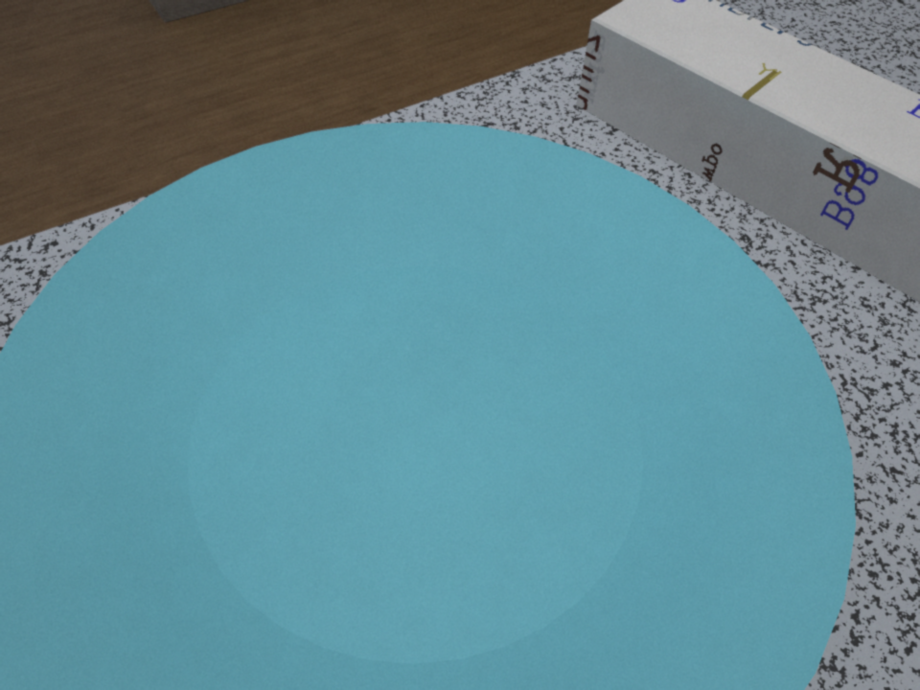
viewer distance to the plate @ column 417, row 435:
204 mm
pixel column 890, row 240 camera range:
237 mm
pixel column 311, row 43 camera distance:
1558 mm
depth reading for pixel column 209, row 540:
185 mm
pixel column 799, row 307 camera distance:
240 mm
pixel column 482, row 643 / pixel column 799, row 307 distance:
141 mm
